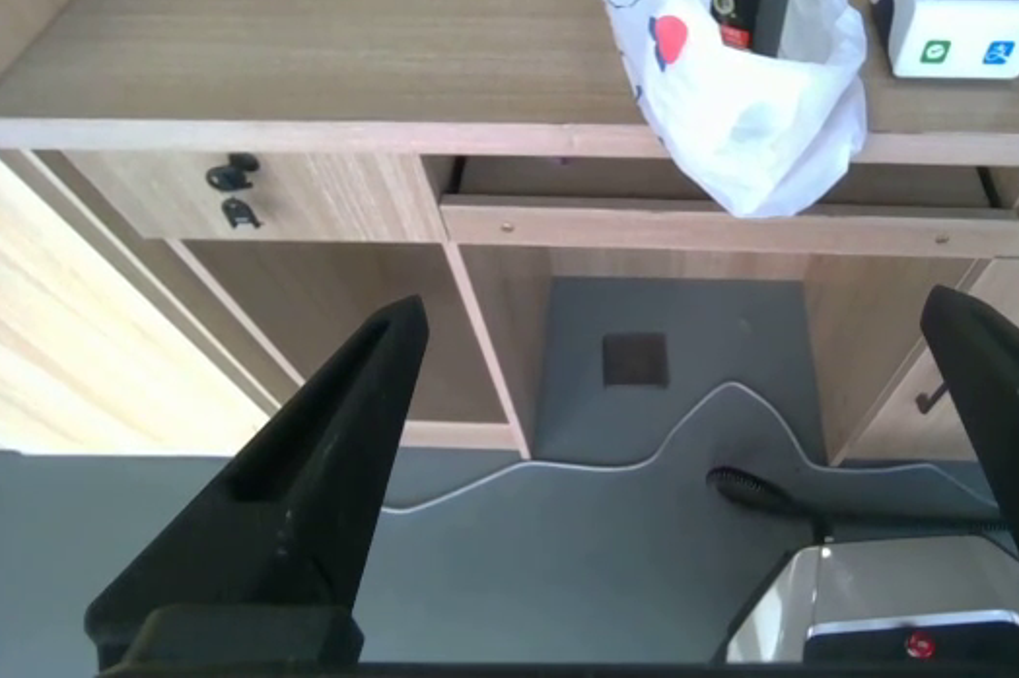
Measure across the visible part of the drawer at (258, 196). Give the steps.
Actual span: about 28.9 cm
Edge pixels: (103, 195), (432, 198)
Apparent span = sqrt((432 - 103)^2 + (198 - 195)^2) = 329 px
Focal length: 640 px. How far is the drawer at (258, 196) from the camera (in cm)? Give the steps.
Depth = focal length * actual span / apparent span = 640 * 28.9 / 329 = 56.2 cm
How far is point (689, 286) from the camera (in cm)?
124.7
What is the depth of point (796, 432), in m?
1.10
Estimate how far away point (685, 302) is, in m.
1.23
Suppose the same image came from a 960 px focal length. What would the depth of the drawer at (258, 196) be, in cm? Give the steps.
Depth = focal length * actual span / apparent span = 960 * 28.9 / 329 = 84.3 cm
